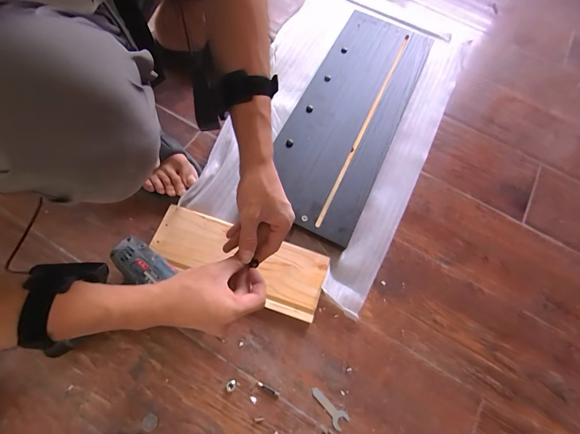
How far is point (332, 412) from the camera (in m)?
0.44
